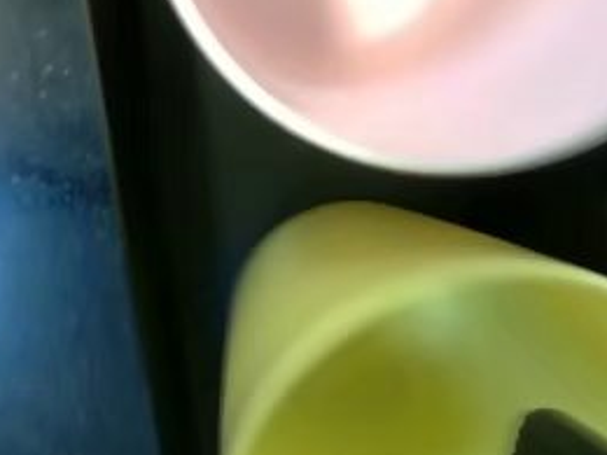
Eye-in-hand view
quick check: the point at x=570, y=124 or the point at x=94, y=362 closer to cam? the point at x=570, y=124
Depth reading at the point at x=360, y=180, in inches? 7.8 in
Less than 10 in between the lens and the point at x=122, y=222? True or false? true
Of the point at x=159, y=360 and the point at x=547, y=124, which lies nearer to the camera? the point at x=547, y=124
